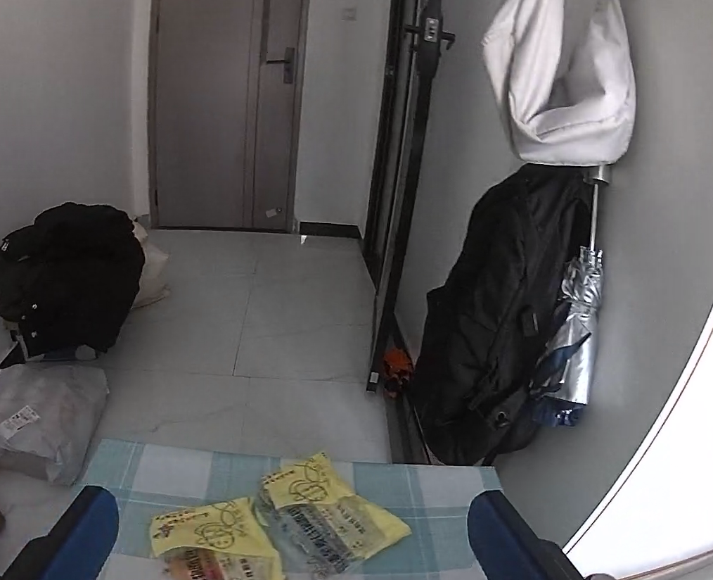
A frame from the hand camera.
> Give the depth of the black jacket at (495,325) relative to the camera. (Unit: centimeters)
Roughly 53.1 centimeters.
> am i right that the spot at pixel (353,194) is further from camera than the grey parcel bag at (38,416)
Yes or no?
yes
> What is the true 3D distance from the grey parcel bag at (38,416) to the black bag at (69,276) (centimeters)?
Approximately 36.1 centimeters.
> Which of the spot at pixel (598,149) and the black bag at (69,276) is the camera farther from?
It's the black bag at (69,276).
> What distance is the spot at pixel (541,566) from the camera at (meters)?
0.070 meters.
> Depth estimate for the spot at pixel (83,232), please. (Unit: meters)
I'd say 0.987 meters.
